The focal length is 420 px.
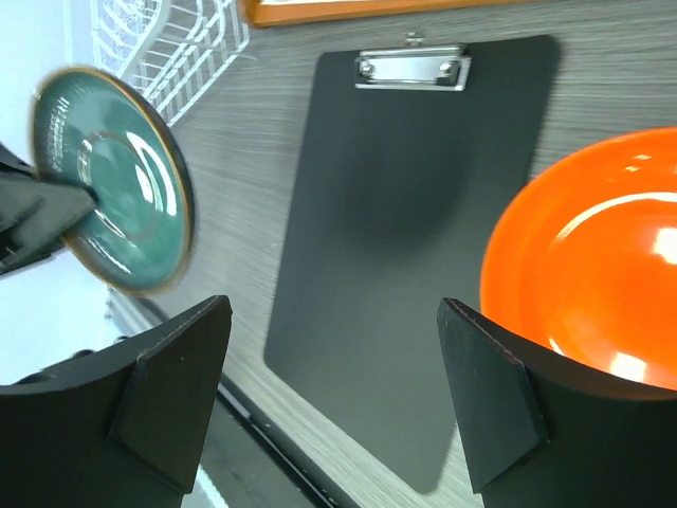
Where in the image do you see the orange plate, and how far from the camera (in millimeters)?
[592, 254], 207 millimeters

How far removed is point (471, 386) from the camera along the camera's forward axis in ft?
0.370

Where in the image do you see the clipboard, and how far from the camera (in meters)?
(413, 212), 0.297 meters

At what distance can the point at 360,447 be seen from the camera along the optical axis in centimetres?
33.7

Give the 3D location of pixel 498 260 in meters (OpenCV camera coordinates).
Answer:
(0.087, 0.004, 0.225)

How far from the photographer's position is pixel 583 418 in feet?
0.199

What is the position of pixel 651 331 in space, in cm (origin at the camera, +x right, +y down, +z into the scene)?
(14.7, 3.7, 19.3)

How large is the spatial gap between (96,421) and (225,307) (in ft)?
0.246

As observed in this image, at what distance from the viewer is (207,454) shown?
0.517 meters

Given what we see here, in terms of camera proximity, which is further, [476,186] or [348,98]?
[348,98]

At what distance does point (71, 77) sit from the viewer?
8.92 inches

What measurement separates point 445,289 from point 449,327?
0.477 feet

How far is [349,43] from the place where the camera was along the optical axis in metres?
0.343

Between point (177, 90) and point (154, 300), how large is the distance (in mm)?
318

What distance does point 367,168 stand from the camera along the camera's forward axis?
328 millimetres

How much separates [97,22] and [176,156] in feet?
2.058

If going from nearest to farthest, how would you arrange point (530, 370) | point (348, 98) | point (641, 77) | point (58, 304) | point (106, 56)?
point (530, 370), point (641, 77), point (348, 98), point (106, 56), point (58, 304)

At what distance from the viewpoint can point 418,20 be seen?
0.961 ft

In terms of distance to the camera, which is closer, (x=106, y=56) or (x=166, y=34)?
(x=166, y=34)
